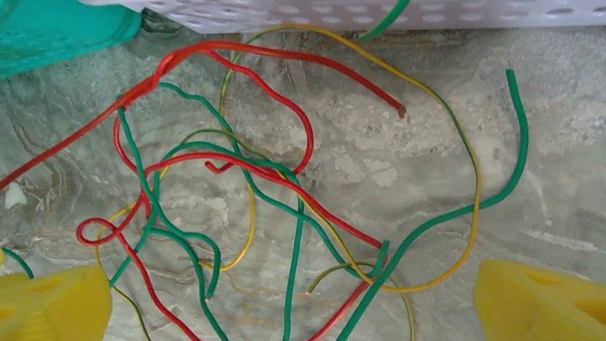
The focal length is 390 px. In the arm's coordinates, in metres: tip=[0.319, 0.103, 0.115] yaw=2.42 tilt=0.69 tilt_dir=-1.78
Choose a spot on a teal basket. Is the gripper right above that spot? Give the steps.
Teal basket: pixel (26, 22)
Going straight down, the gripper lands at: (367, 238)
Error right in the image: about -0.119 m
Error up in the image: about 0.093 m
Image right, in the arm's axes = (cos(yaw), sin(yaw)) = (cos(2.42), sin(2.42)) = (-0.751, 0.661)
Image up, in the arm's axes = (-sin(yaw), cos(yaw)) = (-0.661, -0.751)
Move = error right * image right + error up * image up = -0.119 * (-0.751, 0.661) + 0.093 * (-0.661, -0.751) = (0.028, -0.149) m
Target = tip + move = (0.319, 0.103) + (0.028, -0.149) = (0.347, -0.046) m
Distance to move = sqrt(0.028^2 + (-0.149)^2) = 0.152 m
Lined up (within 0.02 m)? 0.152 >= 0.02, so no
